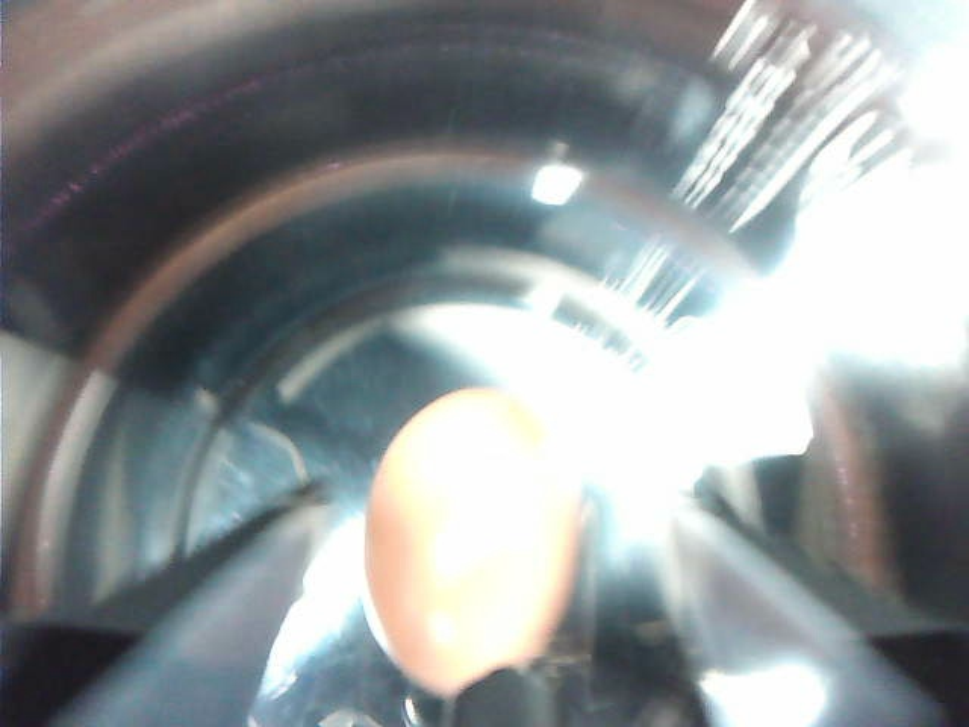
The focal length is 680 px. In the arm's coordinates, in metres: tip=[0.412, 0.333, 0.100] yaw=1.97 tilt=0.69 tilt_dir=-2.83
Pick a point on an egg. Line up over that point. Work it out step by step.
Egg: at (473, 553)
Spot straight below the gripper: (488, 505)
Error right in the picture ≈ -0.003 m
Error up in the picture ≈ -0.011 m
Picture right, in the arm's axes = (cos(yaw), sin(yaw)) = (cos(1.97), sin(1.97)) = (-0.389, 0.921)
Picture up, in the arm's axes = (-sin(yaw), cos(yaw)) = (-0.921, -0.389)
Move = error right × picture right + error up × picture up = -0.003 × (-0.389, 0.921) + (-0.011) × (-0.921, -0.389) = (0.011, 0.002) m
Goal = tip + move = (0.412, 0.333) + (0.011, 0.002) = (0.423, 0.335) m
Distance to move = √(0.011² + 0.002²) = 0.011 m
Lined up to begin with (within 0.02 m)? 0.011 < 0.02, so yes
